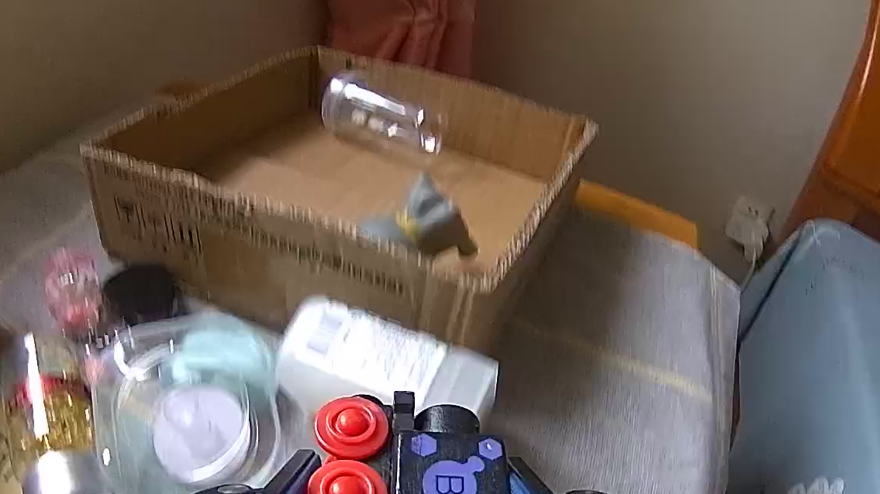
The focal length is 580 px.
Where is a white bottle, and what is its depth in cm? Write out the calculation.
Pixel: (337, 348)
Edge pixels: (280, 344), (485, 415)
Apparent size = √((485 − 280)² + (415 − 344)²) = 217 px
True size ≈ 8.4 cm
Distance = focal length × true size ÷ apparent size = 580 × 8.4 ÷ 217 = 22.5 cm
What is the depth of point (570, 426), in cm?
28.2
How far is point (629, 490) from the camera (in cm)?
25.7
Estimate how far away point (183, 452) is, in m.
0.24
